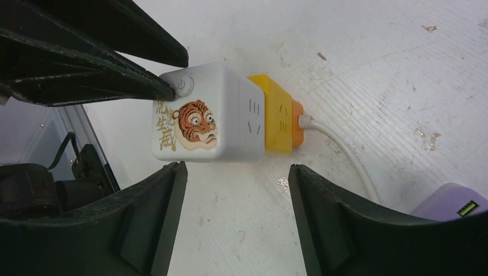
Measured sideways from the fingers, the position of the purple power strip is 6 inches to the right.
